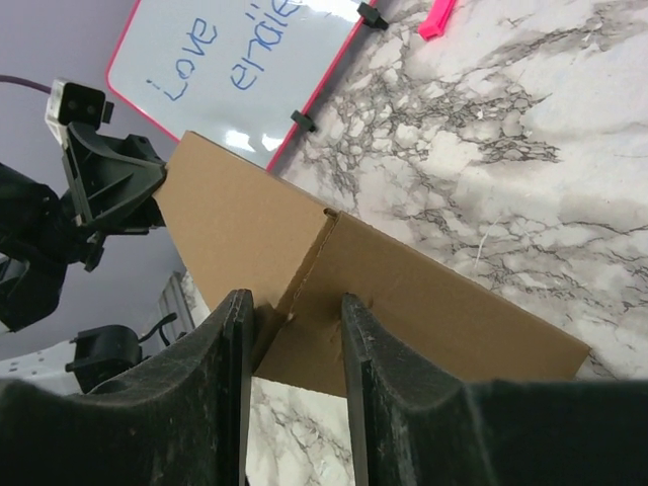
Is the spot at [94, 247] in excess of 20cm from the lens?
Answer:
yes
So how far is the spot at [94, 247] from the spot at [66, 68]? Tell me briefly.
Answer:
Best guess: 38.0cm.
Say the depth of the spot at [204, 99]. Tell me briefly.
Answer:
It's about 60.3cm away.
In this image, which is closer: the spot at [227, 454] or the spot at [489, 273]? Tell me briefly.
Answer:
The spot at [227, 454] is the nearer one.
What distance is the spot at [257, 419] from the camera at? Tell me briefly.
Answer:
Estimated at 44.4cm.
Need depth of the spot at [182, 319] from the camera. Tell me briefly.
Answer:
The camera is 71.2cm from the spot at [182, 319].
